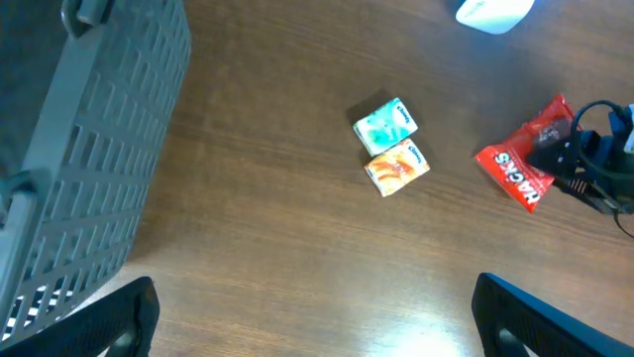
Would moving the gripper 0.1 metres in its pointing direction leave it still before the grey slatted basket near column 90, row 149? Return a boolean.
True
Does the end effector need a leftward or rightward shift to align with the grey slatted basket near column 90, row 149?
left
